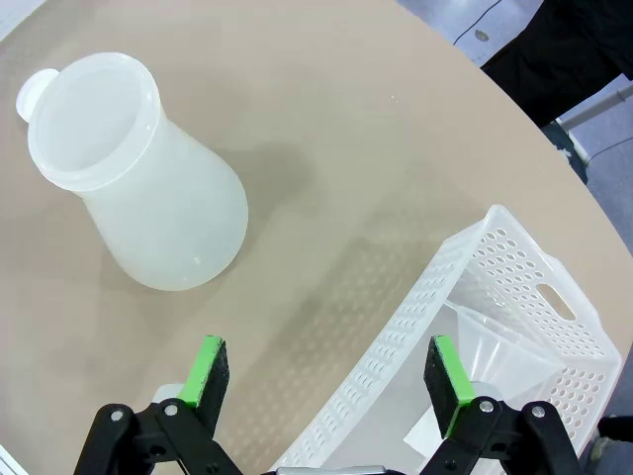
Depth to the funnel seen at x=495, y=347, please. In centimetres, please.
28.6
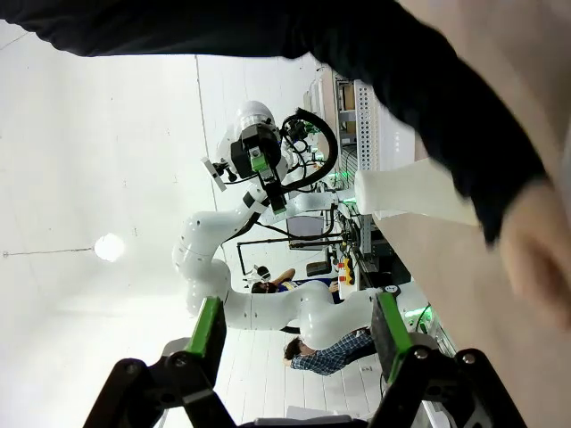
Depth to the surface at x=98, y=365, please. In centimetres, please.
274.8
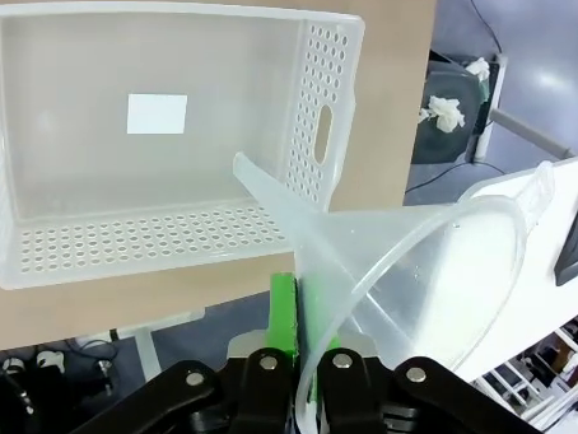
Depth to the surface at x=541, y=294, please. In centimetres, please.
98.0
